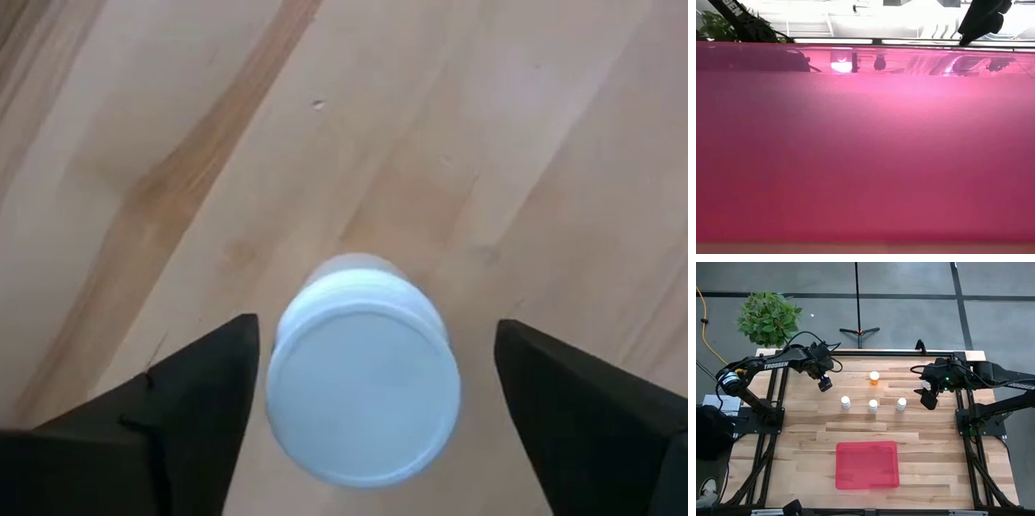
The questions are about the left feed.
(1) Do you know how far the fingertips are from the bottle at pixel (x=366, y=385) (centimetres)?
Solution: roughly 2.5 centimetres
